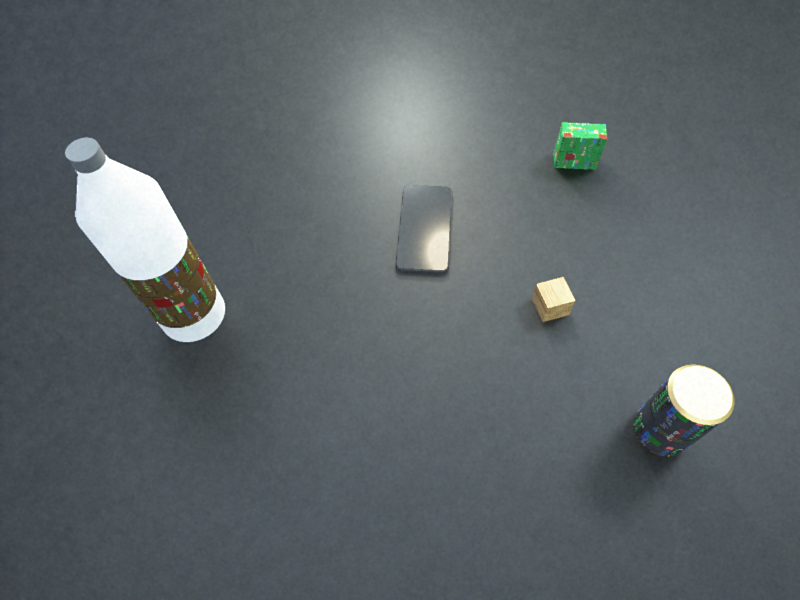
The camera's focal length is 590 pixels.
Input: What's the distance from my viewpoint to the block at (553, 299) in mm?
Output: 767 millimeters
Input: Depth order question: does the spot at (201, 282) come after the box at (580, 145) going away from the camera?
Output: no
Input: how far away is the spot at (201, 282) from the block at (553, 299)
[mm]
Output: 444 millimeters
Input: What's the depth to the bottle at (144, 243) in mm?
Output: 615 millimeters
